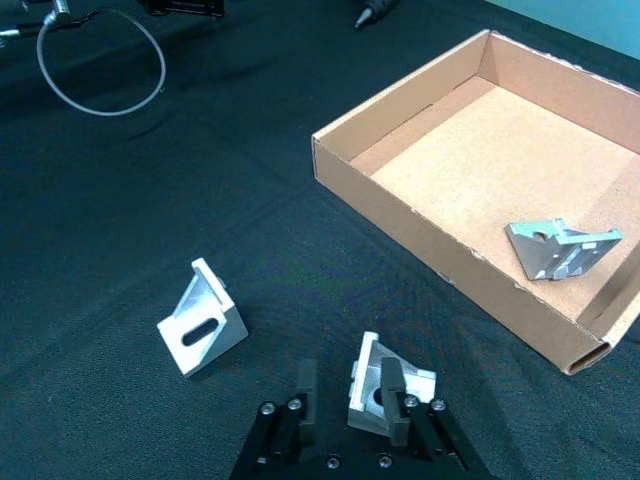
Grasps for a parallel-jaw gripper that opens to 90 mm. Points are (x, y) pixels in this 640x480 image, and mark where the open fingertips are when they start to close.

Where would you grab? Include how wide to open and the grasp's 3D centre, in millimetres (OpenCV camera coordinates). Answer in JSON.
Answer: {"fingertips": [[173, 276], [246, 375]], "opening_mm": 76, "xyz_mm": [-61, 44, 214]}

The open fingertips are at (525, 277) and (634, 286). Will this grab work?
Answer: No

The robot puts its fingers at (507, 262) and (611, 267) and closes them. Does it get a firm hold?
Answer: Yes

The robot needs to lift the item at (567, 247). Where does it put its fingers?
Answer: [[492, 254], [618, 254]]

